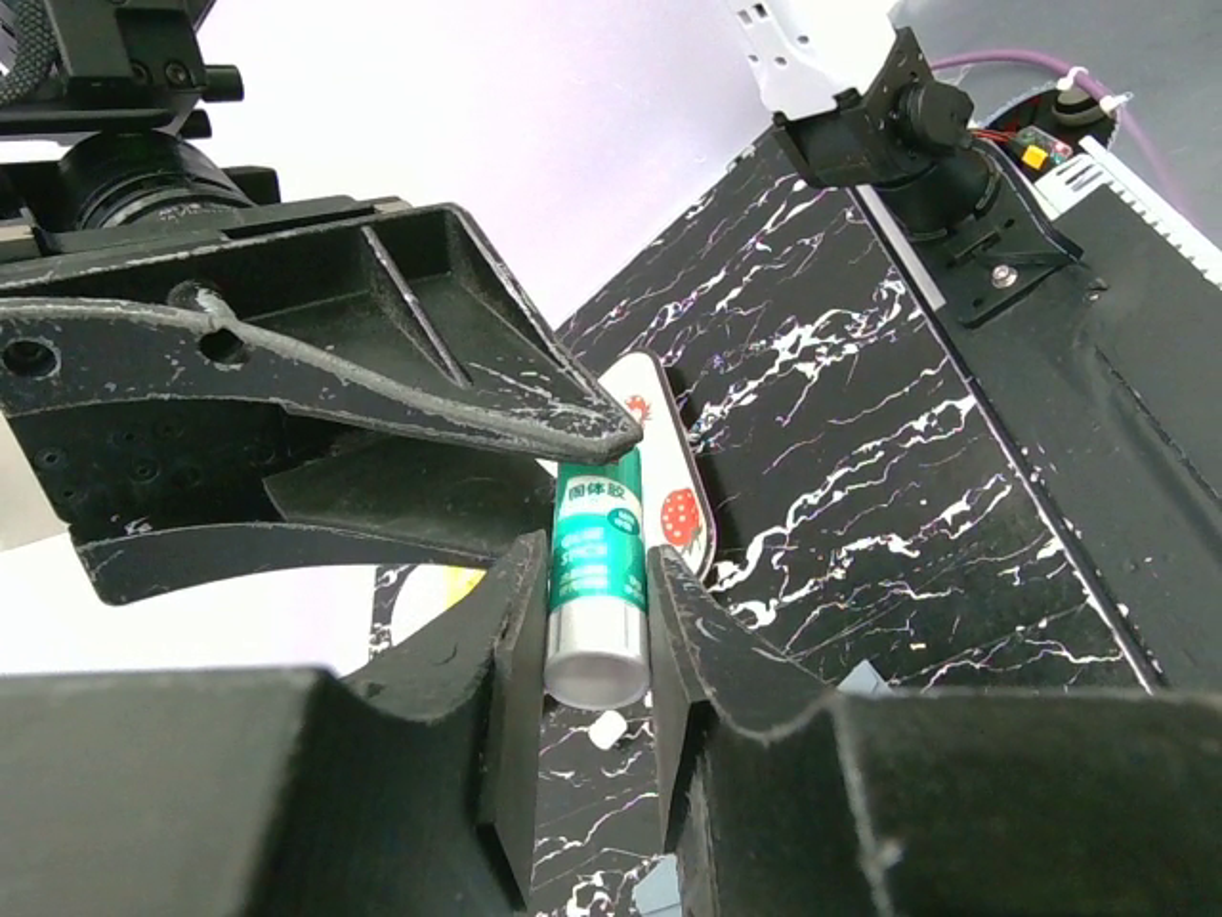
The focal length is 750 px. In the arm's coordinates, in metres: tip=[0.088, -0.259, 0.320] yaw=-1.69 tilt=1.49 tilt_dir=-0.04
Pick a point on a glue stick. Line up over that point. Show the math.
Glue stick: pixel (596, 669)
Spot straight below the gripper: (1097, 781)
Offset right in the picture ≈ 0.011 m (measured parallel to the ground, though from here the point appears left of the landing spot)
Offset up in the picture ≈ -0.028 m (measured parallel to the ground, though from here the point appears above the landing spot)
Picture right, in the arm's axes = (cos(yaw), sin(yaw)) = (cos(-1.69), sin(-1.69)) = (-0.119, -0.993)
Picture up, in the arm's axes = (-sin(yaw), cos(yaw)) = (0.993, -0.119)
Move = offset right * picture right + offset up * picture up = 0.011 * (-0.119, -0.993) + (-0.028) * (0.993, -0.119) = (-0.029, -0.008) m
Goal = tip + move = (0.088, -0.259) + (-0.029, -0.008) = (0.059, -0.267) m
Length of the move = sqrt((-0.029)^2 + (-0.008)^2) = 0.030 m
Lined up already (within 0.02 m)? 0.030 >= 0.02, so no
